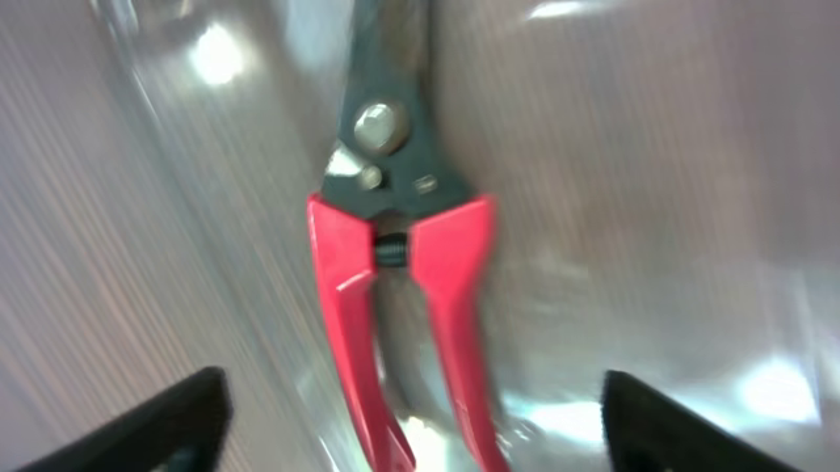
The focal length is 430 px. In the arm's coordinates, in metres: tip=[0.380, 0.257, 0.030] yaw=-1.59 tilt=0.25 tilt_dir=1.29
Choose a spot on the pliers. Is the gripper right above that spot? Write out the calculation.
Pliers: at (389, 176)
Where the gripper would land: (437, 328)
Error right in the picture ≈ -0.015 m
Error up in the picture ≈ 0.041 m
Picture right, in the arm's axes = (cos(yaw), sin(yaw)) = (cos(-1.59), sin(-1.59)) = (-0.019, -1.000)
Picture up, in the arm's axes = (-sin(yaw), cos(yaw)) = (1.000, -0.019)
Move = error right × picture right + error up × picture up = -0.015 × (-0.019, -1.000) + 0.041 × (1.000, -0.019) = (0.041, 0.014) m
Goal = tip + move = (0.380, 0.257) + (0.041, 0.014) = (0.421, 0.271) m
Distance to move = √(0.041² + 0.014²) = 0.043 m
Lined up (within 0.02 m)? 0.043 ≥ 0.02, so no
